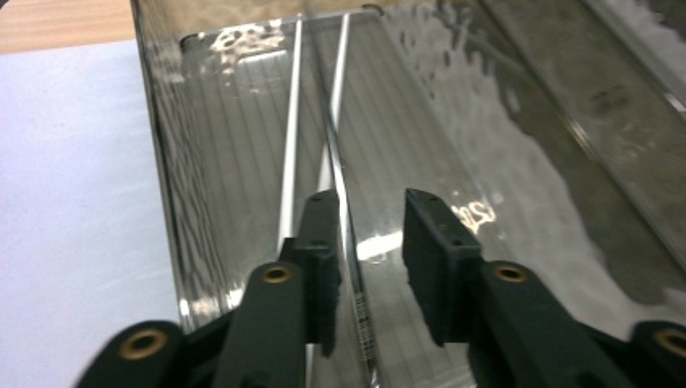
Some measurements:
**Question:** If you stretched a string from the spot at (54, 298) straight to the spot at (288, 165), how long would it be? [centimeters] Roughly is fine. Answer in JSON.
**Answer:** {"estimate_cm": 13}

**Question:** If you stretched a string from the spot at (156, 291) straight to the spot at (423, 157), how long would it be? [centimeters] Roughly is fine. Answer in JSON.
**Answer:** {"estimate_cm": 16}

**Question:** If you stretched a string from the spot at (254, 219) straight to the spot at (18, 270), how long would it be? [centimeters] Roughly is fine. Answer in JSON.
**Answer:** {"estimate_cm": 11}

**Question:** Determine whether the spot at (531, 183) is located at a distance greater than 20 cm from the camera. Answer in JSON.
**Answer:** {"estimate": false}

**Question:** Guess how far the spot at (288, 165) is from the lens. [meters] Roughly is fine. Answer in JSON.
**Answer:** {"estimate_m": 0.20}

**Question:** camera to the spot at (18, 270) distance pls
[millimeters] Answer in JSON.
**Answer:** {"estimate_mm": 166}

